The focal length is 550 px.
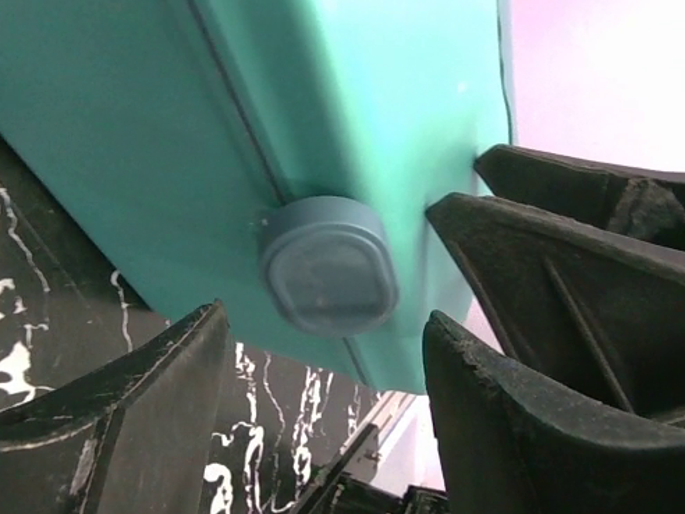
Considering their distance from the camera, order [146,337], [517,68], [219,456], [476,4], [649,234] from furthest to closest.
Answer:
1. [517,68]
2. [219,456]
3. [146,337]
4. [649,234]
5. [476,4]

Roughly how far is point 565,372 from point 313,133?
104 millimetres

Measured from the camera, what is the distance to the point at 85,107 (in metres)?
0.15

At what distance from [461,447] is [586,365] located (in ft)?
0.25

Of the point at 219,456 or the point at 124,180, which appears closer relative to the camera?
the point at 124,180

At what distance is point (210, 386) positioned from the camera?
0.422 ft

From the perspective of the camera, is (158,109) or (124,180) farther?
(124,180)

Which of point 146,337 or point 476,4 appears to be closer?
point 476,4

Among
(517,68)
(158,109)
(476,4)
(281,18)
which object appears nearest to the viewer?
(281,18)

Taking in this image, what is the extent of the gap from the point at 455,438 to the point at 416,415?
26.61 inches

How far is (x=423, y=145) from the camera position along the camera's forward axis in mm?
159

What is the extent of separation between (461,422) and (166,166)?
10.9cm

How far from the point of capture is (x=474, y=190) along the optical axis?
218 mm

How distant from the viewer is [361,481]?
1.740 ft

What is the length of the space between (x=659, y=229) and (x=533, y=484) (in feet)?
0.55

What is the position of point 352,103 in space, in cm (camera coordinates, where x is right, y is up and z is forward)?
(0.2, 3.4, 11.9)

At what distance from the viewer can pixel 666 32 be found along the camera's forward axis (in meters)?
0.53

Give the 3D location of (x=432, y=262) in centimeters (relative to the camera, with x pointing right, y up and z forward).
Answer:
(3.0, -0.2, 18.4)

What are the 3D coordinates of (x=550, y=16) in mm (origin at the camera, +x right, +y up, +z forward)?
(216, 250, 563)

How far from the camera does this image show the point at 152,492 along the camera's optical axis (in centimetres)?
8.8

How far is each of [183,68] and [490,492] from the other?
106 millimetres

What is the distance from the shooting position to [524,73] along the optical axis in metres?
0.59

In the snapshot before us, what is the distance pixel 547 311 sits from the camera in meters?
0.16
